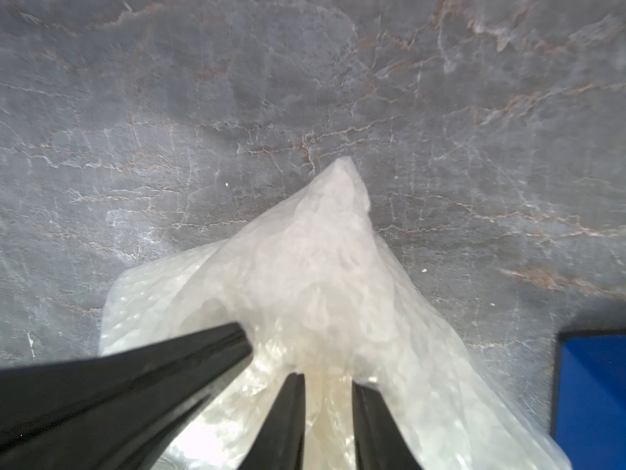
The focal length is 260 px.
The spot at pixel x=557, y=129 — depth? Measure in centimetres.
12.6

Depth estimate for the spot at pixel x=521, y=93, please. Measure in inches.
5.0

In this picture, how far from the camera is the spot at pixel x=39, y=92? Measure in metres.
0.186

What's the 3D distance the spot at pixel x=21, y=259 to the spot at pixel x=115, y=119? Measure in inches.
6.1

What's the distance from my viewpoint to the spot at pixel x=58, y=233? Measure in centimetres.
21.7

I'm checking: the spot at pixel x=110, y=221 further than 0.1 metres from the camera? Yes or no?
yes

